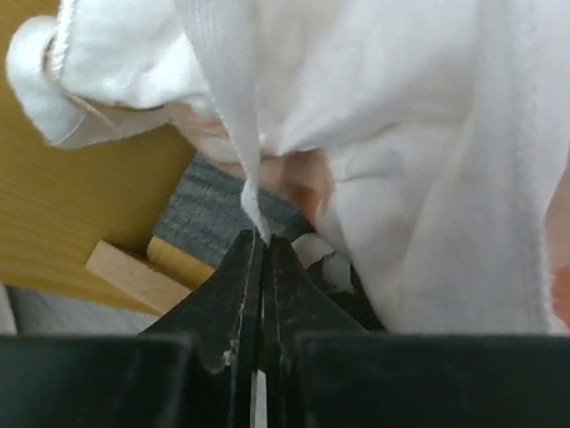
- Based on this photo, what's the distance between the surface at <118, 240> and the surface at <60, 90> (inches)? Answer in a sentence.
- It comes to 3.4 inches.
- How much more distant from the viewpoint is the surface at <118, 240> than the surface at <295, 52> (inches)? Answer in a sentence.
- The gap is 3.0 inches.
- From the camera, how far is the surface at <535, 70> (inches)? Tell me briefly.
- Approximately 3.2 inches.
